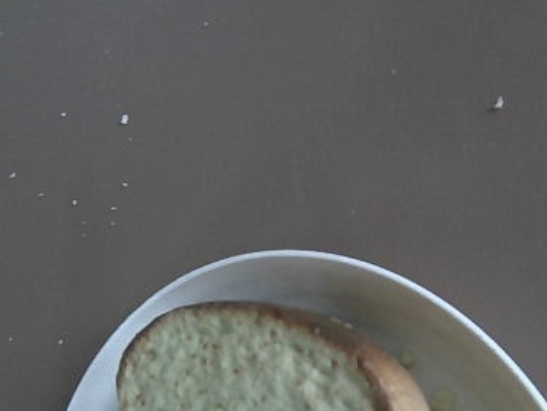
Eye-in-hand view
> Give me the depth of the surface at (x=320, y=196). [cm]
24.4 cm
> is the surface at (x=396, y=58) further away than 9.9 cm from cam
yes
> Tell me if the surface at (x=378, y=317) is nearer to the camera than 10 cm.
no
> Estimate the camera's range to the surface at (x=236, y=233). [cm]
26.0 cm
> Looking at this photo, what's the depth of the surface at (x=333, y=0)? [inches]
10.1 in
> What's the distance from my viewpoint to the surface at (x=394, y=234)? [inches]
8.9 in
